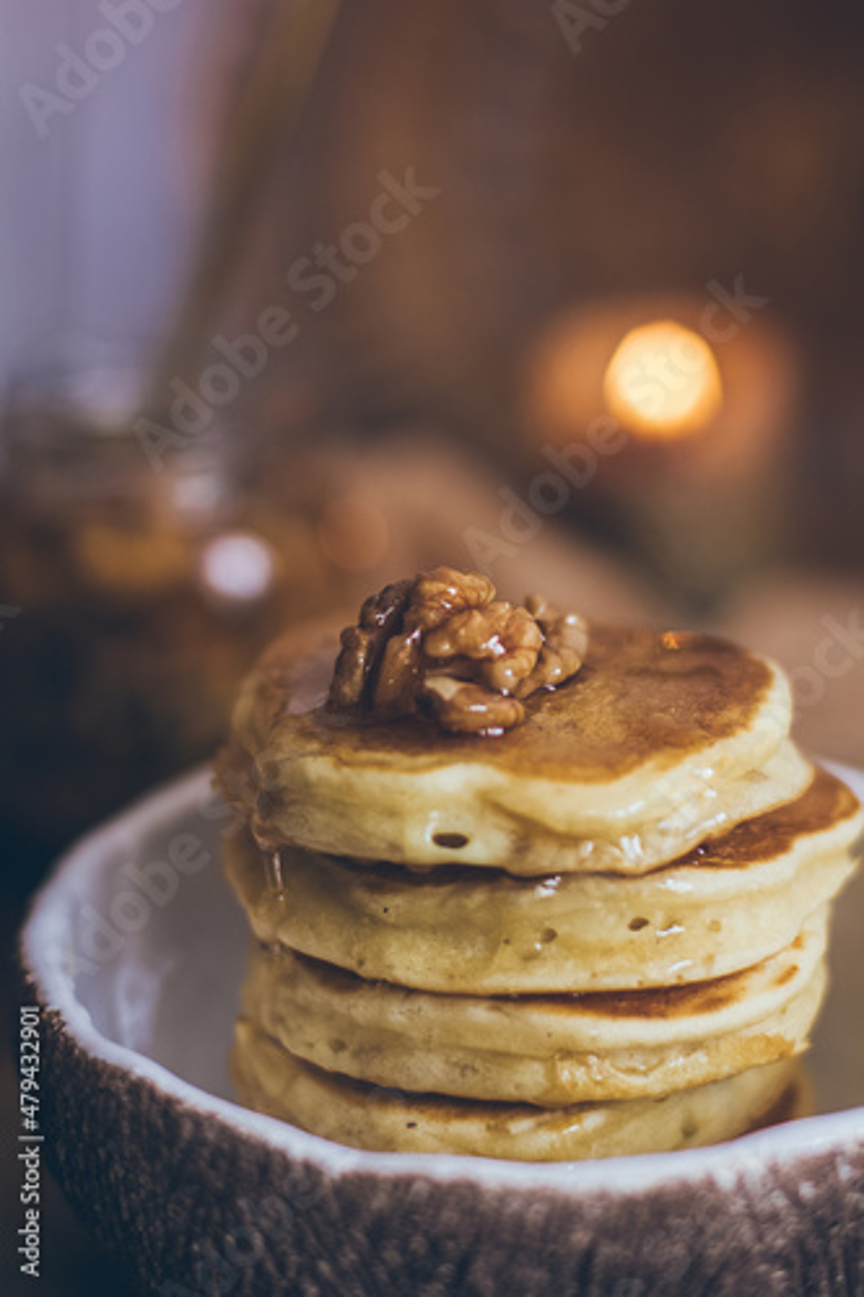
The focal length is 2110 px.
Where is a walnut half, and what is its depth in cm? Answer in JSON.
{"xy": [455, 652], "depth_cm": 29.0}
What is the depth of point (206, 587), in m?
0.419
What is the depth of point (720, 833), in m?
0.284
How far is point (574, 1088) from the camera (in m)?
0.279
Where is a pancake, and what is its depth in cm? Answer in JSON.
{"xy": [540, 1031], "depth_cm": 27.6}
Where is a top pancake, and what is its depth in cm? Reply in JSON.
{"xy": [533, 776], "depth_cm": 27.1}
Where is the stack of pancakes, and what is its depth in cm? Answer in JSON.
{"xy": [535, 909], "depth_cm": 27.6}
